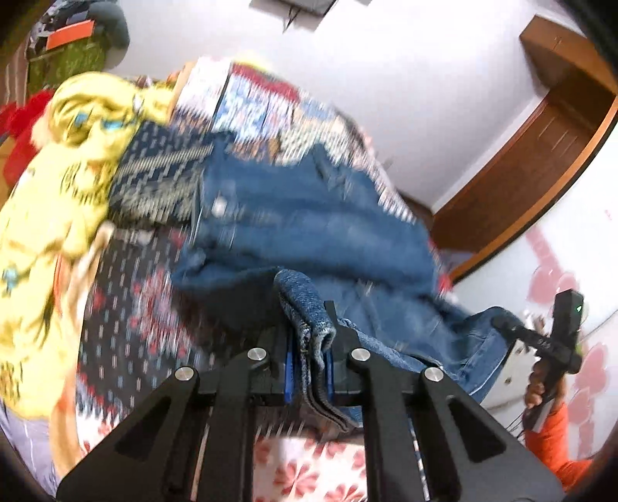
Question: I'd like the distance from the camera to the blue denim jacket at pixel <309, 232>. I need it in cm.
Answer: around 32.1cm

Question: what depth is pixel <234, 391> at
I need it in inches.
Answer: around 2.3in

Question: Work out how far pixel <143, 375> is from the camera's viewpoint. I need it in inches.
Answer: around 6.6in

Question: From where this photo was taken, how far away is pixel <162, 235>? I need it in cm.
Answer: around 25.3cm

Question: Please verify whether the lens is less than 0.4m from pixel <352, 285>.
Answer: yep

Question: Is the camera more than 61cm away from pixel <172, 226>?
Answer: nope

